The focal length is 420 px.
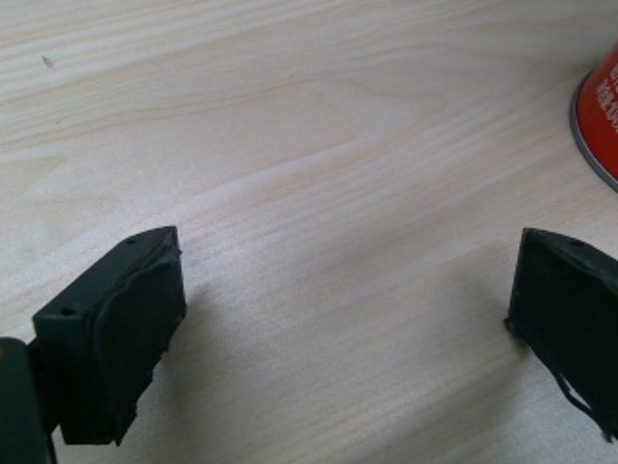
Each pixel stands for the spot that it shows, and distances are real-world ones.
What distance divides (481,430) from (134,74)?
0.15m

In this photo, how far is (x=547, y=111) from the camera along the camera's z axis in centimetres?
13.4

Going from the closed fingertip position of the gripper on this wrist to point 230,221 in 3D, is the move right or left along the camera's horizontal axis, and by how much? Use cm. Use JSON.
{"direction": "left", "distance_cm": 3.2}

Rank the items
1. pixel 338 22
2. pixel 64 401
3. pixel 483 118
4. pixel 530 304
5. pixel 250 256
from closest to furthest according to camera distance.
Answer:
pixel 64 401 → pixel 530 304 → pixel 250 256 → pixel 483 118 → pixel 338 22

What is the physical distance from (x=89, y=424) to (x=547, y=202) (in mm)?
120

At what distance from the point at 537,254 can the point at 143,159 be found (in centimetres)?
10.7

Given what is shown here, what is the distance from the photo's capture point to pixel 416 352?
0.10 m

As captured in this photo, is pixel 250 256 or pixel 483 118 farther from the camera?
pixel 483 118

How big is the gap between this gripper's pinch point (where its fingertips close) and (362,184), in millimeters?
23

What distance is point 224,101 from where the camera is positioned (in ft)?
0.45

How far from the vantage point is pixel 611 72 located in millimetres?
115

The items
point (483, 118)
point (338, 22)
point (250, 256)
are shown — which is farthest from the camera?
point (338, 22)

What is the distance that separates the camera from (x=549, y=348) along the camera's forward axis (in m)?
0.08

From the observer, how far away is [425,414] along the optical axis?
9.2cm

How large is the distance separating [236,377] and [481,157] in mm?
93

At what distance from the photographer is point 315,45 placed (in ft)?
0.49

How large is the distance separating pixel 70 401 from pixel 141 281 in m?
0.02

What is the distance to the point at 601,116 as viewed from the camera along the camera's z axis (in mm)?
119

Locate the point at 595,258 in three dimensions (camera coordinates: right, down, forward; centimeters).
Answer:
(5.1, 0.5, 7.3)

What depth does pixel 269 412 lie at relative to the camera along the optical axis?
0.301ft

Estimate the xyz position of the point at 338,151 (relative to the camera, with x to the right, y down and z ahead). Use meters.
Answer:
(0.009, -0.024, 0.126)

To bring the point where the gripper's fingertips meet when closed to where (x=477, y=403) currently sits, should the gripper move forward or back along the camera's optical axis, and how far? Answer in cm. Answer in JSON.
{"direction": "back", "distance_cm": 2.1}

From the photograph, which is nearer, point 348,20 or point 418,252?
point 418,252

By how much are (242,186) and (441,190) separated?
57mm

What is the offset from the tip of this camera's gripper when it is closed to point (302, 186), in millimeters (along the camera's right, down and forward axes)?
(-13, -21, 7)

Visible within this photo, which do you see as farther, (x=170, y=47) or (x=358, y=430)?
(x=170, y=47)

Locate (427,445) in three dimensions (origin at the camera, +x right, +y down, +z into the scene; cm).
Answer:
(2.5, 4.6, 8.9)
